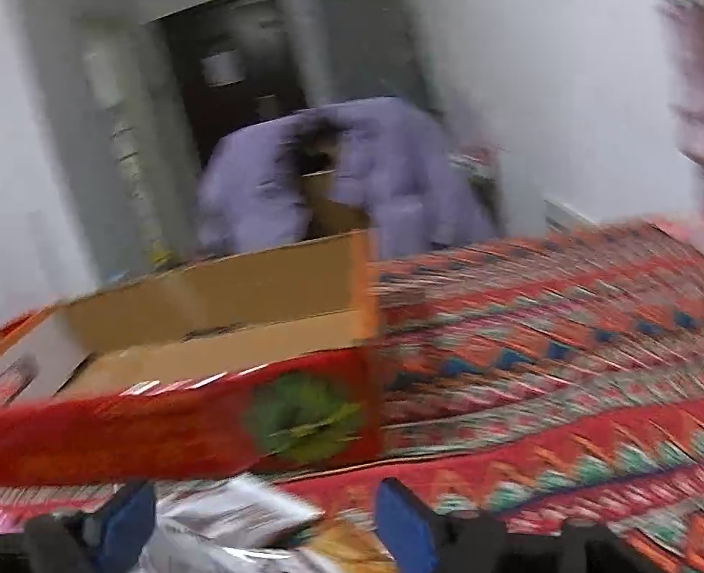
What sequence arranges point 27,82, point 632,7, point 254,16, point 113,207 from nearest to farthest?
point 632,7
point 27,82
point 113,207
point 254,16

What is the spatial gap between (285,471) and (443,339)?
0.540 feet

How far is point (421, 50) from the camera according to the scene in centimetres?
271.2

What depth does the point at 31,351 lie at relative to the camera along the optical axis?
0.428m

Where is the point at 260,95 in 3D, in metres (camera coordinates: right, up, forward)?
(-0.747, 1.697, 4.444)

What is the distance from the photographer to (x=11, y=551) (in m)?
0.071

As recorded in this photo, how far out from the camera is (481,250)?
0.561m

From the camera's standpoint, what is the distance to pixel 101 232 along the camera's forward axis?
281.8 cm

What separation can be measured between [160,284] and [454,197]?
77.2cm

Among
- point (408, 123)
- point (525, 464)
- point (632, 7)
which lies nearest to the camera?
point (525, 464)

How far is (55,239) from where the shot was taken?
2555 mm

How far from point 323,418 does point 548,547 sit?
18.2 cm

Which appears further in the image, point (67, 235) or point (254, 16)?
point (254, 16)

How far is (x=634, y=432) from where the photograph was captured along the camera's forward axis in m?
0.243

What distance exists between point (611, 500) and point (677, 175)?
69.2cm

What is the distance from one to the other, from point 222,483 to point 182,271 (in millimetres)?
252

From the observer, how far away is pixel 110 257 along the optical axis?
9.425ft

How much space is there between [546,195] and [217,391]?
51.57 inches

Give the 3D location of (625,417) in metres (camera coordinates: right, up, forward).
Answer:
(0.151, -0.064, 0.256)

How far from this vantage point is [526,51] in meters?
1.234

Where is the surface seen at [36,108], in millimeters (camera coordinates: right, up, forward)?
(-1577, 989, 2307)

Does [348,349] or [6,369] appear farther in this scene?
[6,369]
